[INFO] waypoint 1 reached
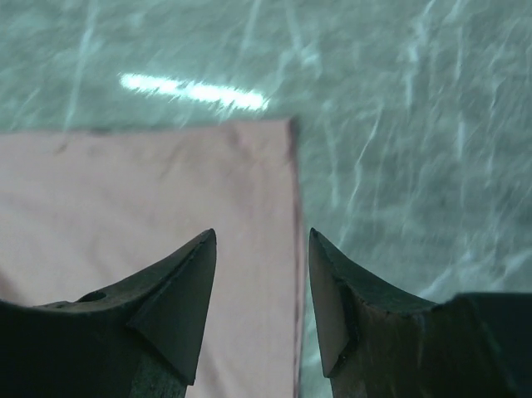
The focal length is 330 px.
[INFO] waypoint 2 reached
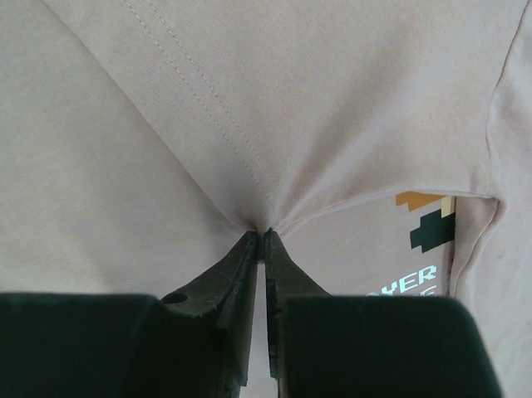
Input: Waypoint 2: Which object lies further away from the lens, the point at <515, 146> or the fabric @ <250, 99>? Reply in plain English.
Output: The point at <515, 146> sits farther back.
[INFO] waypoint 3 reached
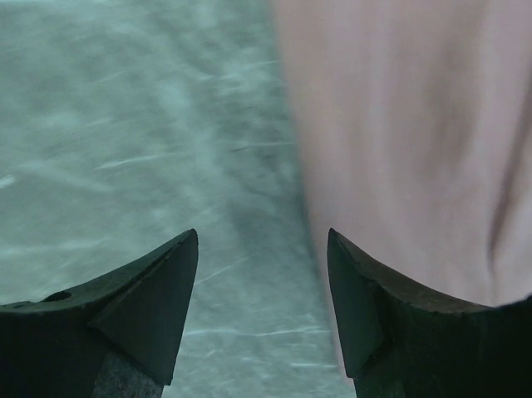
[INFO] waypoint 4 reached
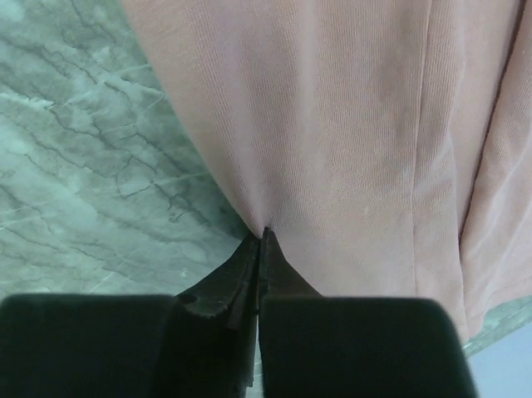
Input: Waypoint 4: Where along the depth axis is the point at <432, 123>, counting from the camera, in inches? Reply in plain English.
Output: It's roughly 5.4 inches from the lens.
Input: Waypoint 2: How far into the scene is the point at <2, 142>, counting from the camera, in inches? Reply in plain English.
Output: It's roughly 4.6 inches from the lens.
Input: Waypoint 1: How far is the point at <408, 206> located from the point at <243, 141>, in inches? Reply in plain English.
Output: Roughly 4.4 inches in a straight line.
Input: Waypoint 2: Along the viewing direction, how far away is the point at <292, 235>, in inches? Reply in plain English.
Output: Maybe 6.6 inches.
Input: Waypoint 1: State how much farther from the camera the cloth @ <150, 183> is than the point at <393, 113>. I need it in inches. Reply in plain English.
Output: 1.9 inches more distance.
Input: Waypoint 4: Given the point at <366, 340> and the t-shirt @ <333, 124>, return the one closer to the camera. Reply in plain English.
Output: The point at <366, 340>, by the look of it.
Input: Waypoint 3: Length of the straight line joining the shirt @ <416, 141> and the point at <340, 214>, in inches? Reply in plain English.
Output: Looks like 2.4 inches.
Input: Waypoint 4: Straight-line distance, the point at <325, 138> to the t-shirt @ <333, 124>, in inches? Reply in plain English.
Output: Roughly 0.2 inches.
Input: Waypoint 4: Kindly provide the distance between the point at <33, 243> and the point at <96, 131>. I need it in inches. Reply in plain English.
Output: It's about 2.0 inches.
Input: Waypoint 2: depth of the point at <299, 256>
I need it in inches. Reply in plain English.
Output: 6.8 inches, roughly.
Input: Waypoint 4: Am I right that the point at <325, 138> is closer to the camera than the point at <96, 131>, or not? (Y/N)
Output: N
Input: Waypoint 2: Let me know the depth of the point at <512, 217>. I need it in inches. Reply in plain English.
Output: 7.8 inches or so.
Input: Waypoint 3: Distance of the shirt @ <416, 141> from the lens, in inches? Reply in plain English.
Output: It's 7.1 inches away.
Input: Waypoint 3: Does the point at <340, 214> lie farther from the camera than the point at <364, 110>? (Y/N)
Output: Y
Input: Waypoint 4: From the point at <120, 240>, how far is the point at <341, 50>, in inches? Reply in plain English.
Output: Roughly 4.3 inches in a straight line.
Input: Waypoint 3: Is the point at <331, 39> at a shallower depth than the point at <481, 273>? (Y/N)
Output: Y
